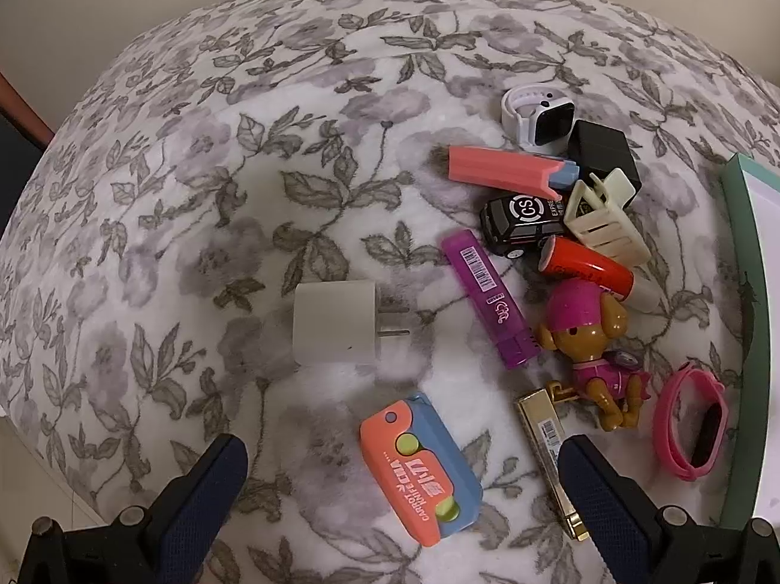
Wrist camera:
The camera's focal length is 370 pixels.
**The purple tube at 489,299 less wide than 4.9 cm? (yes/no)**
yes

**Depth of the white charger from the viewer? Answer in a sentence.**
The distance from the camera to the white charger is 17.6 cm.

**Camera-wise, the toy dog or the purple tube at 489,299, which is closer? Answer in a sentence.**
Depth-wise, of the toy dog and the purple tube at 489,299, the nearer is the toy dog.

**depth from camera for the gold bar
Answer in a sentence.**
By my estimate, the gold bar is 15.6 cm from the camera.

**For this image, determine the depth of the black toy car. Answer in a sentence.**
The camera sees the black toy car at a depth of 17.9 cm.

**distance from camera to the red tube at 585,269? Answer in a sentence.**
The distance between the lens and the red tube at 585,269 is 17.1 cm.

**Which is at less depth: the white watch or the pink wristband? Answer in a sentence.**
Between the white watch and the pink wristband, the one closer to the camera is the pink wristband.

